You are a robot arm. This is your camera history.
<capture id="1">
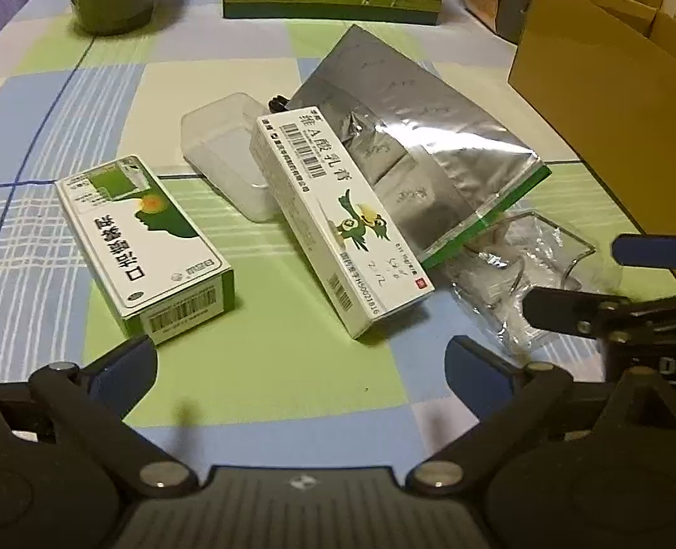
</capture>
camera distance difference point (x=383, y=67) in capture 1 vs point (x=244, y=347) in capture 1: 5.1 centimetres
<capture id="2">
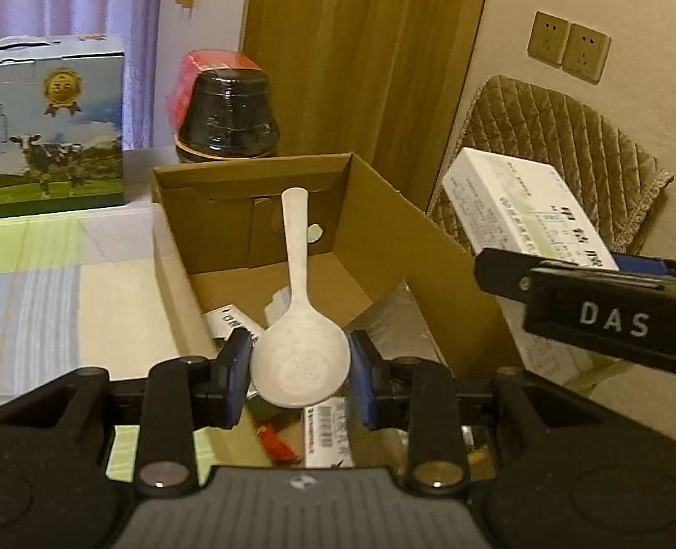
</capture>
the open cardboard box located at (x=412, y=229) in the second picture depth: 41.6 centimetres
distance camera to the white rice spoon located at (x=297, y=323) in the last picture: 17.1 centimetres
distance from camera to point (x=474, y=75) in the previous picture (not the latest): 44.9 centimetres
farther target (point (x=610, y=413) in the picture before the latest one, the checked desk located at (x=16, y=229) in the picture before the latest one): The checked desk located at (x=16, y=229) in the picture before the latest one
